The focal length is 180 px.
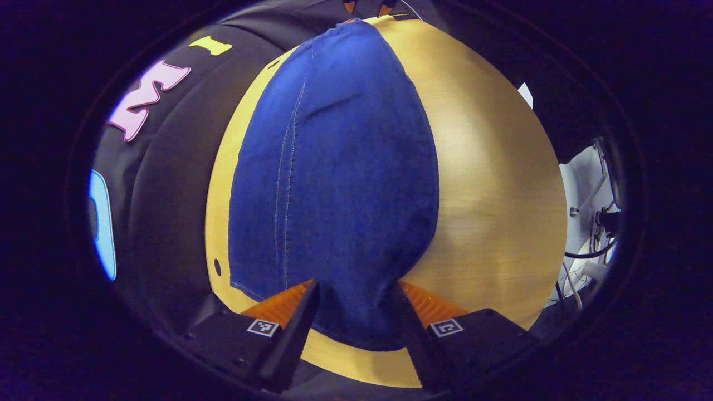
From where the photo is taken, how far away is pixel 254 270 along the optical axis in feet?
0.702

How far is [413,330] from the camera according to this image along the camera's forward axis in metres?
0.069

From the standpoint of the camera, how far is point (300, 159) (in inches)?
7.79

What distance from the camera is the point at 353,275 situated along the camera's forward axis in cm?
14.7

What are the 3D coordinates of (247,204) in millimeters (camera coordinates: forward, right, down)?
(239, -167, 0)

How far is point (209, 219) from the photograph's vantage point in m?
0.345

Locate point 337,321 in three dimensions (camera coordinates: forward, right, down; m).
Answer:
(0.143, -0.019, 0.134)

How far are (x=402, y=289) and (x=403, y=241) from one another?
43mm

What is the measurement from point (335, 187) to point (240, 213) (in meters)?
0.186

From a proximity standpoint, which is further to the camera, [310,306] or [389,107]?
[389,107]

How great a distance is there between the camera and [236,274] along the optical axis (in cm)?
23.6

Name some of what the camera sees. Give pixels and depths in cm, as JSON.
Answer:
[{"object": "cuffs", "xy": [356, 335], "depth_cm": 13.1}, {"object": "jeans", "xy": [340, 167], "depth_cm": 17.1}]

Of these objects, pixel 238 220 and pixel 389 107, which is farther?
pixel 238 220

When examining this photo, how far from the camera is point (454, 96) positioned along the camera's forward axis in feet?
0.427

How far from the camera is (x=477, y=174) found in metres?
0.118

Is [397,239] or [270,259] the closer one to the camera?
[397,239]

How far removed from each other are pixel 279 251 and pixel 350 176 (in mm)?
130

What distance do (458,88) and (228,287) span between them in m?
0.534
